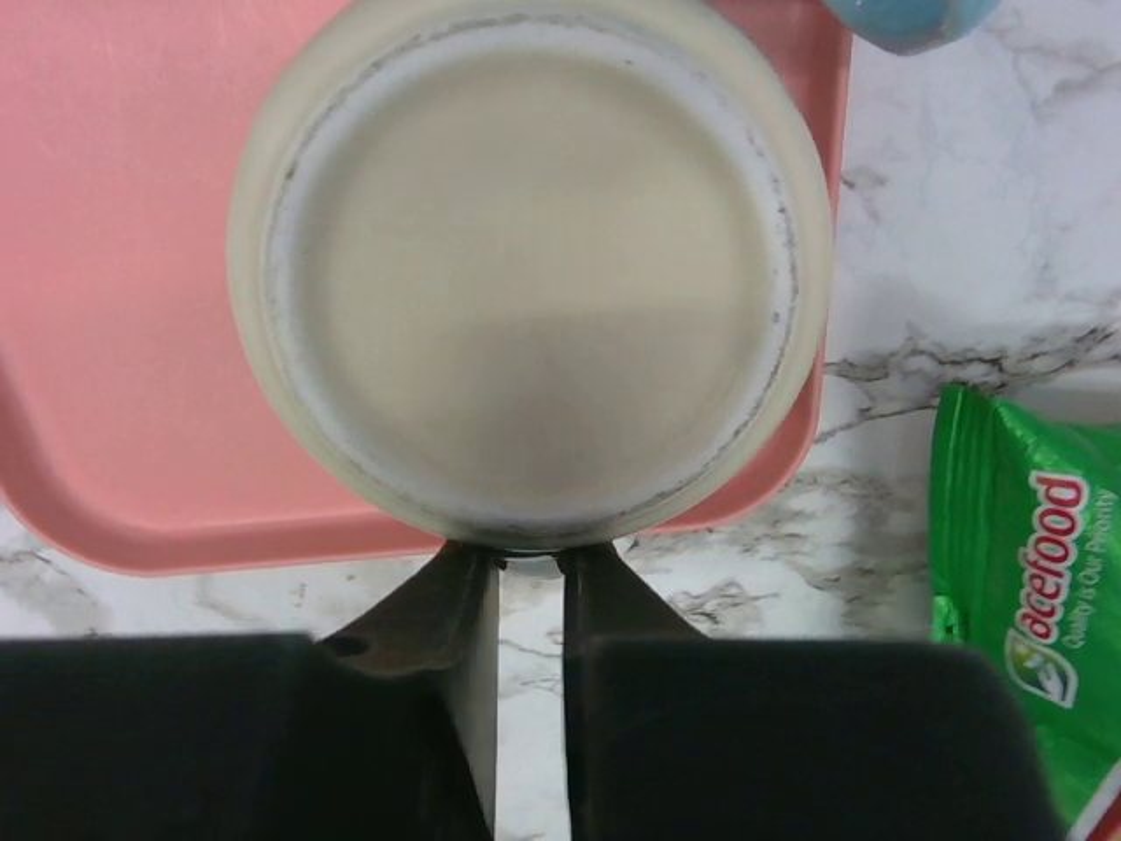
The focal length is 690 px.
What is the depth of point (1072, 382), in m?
0.20
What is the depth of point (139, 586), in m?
0.21
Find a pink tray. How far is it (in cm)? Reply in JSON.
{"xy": [123, 263], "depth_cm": 16.8}
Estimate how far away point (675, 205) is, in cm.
10.0
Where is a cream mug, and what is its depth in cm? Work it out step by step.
Position in the image: (535, 263)
Endpoints: (228, 275), (831, 275)
Size in the image = 831 − 228 = 603 px
Actual size ≈ 9.1 cm
Distance from the camera = focal length × actual size ÷ size in the image = 690 × 9.1 ÷ 603 = 10.4 cm
